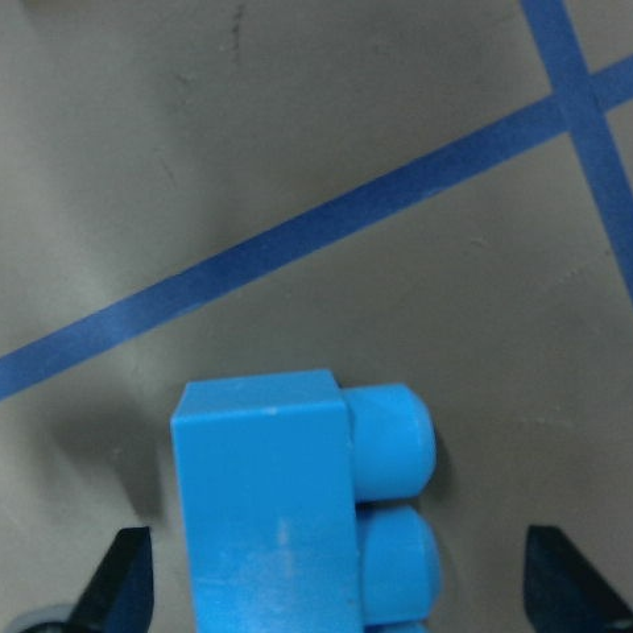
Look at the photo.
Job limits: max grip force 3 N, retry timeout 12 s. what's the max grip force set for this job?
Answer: 3 N
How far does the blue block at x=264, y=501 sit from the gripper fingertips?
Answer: Around 3.9 cm
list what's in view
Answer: A block with rounded studs, strips of tape on a grey surface, and dark gripper fingertips at the bottom edge.
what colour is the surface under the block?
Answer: It's grey.
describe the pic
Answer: A wrist or gripper camera looks down at a studded toy-like block on a flat surface marked with crossing tape lines, with the gripper's tips showing at the bottom.
